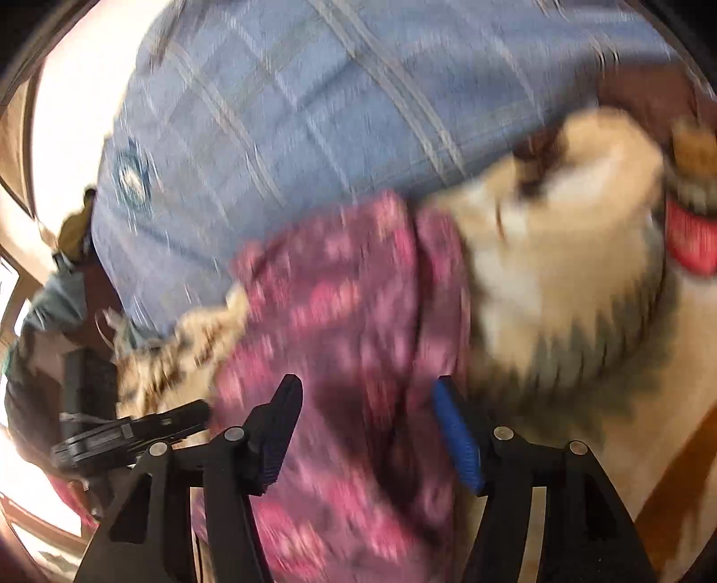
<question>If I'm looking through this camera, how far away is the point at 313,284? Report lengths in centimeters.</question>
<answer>The depth is 20.3 centimeters.</answer>
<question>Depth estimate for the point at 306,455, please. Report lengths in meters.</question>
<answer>Estimated at 0.133 meters.</answer>
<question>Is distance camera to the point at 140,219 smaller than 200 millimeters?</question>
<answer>no</answer>
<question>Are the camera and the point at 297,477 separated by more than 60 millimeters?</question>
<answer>yes</answer>
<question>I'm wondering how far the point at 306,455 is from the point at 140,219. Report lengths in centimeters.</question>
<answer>My estimate is 42.5 centimeters.</answer>
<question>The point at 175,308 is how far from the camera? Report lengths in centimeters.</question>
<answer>Somewhere near 42.6 centimeters.</answer>
